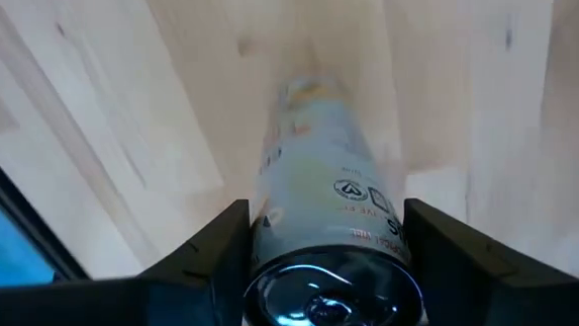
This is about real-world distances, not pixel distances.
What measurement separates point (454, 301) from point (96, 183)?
0.926 feet

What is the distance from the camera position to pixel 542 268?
0.208 ft

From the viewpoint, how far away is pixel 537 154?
0.224 metres

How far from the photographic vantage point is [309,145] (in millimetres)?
111

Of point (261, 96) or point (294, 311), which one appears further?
point (261, 96)

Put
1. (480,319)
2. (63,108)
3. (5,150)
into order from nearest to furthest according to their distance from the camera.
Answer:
(480,319), (63,108), (5,150)

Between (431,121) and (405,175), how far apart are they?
0.146ft

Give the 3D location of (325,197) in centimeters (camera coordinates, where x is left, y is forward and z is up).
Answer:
(-1.0, 8.8, -0.9)

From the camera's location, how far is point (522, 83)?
202mm

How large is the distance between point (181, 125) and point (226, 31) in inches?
2.97

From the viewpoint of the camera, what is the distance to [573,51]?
190 mm

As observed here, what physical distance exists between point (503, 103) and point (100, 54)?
0.267m

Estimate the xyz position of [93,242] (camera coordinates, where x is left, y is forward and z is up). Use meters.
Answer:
(0.185, 0.311, -0.075)

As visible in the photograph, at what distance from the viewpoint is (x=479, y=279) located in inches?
2.57

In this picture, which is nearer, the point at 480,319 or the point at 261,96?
the point at 480,319

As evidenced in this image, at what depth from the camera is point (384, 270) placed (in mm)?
77

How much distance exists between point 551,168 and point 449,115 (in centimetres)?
8.8

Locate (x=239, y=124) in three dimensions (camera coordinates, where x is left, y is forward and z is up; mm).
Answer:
(35, 235, 28)

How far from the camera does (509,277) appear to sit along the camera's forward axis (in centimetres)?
6.0

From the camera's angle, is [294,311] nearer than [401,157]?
Yes

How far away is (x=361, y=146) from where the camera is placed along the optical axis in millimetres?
117

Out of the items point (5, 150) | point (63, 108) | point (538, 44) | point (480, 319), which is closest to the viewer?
point (480, 319)

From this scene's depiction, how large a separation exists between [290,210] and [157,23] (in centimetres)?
17.6
